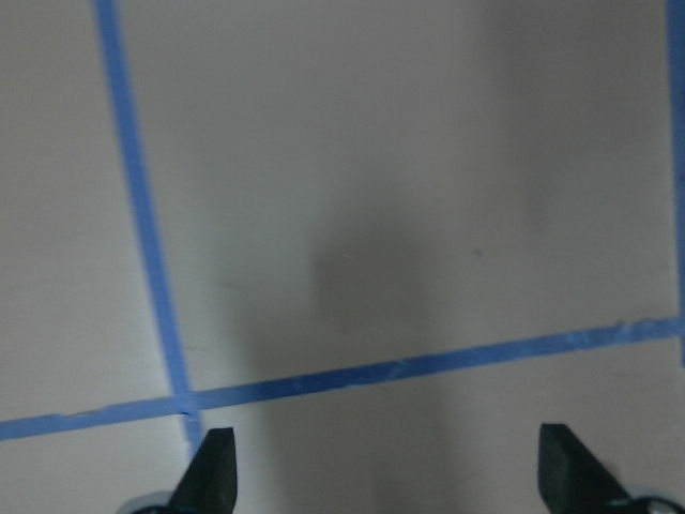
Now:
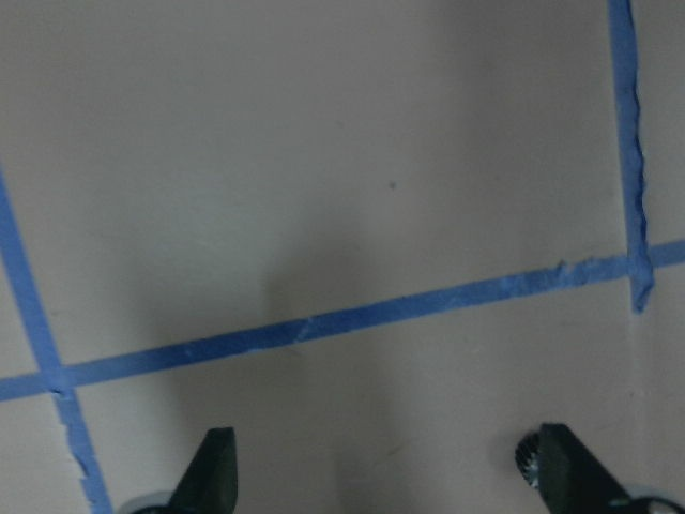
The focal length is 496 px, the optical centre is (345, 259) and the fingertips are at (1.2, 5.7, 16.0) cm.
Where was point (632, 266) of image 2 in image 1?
[682, 327]
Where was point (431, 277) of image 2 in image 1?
[507, 331]
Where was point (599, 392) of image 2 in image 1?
[649, 435]
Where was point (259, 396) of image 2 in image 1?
[353, 425]
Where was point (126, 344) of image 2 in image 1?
[245, 376]
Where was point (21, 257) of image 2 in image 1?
[166, 301]
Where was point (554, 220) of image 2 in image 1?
[615, 286]
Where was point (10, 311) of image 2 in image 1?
[154, 345]
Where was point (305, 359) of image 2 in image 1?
[395, 395]
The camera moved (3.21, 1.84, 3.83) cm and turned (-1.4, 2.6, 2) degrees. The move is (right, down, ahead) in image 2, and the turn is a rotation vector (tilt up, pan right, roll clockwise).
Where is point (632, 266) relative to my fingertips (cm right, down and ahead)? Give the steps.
Match in image 1: (682, 327)
Lens distortion: small
With the camera's turn undone = (682, 327) rotated by (1.4, -2.6, -2) degrees = (651, 302)
Parallax in y = 302 − 266 = 36 px
Pixels from centre = 302 − 259 = 43 px
Depth = (focal length × move down − pixels from centre × move ahead) / parallax = (496 × 1.84 − 43 × 3.83) / 36 = (912.64 − 164.69) / 36 = 747.95 / 36 = 20.8 cm
Right of the camera = (x − centre x) × depth / focal length = (632 − 345) × 20.8 / 496 = 12.0 cm
Down from the camera = (y − centre y) × depth / focal length = (266 − 259) × 20.8 / 496 = 0.3 cm
From the fingertips = (right, down, depth) − fingertips = (12.0, 0.3, 20.8) − (1.2, 5.7, 16.0) = (10.8, -5.4, 4.8) cm
Would the fingertips close on that exact spot? no
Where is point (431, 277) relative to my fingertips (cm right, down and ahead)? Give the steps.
Match in image 1: (507, 331)
Lens distortion: small
With the camera's turn undone = (507, 331) rotated by (1.4, -2.6, -2) degrees = (484, 313)
Parallax in x = 484 − 431 = 53 px
Pixels from centre = 484 − 345 = 139 px
Depth = (focal length × move right − pixels from centre × move ahead) / parallax = (496 × 3.21 − 139 × 3.83) / 53 = (1592.16 − 532.37) / 53 = 1059.79 / 53 = 20.0 cm
Right of the camera = (x − centre x) × depth / focal length = (431 − 345) × 20.0 / 496 = 3.5 cm
Down from the camera = (y − centre y) × depth / focal length = (277 − 259) × 20.0 / 496 = 0.7 cm
From the fingertips = (right, down, depth) − fingertips = (3.5, 0.7, 20.0) − (1.2, 5.7, 16.0) = (2.3, -5.0, 4.0) cm
Would the fingertips close on that exact spot? no
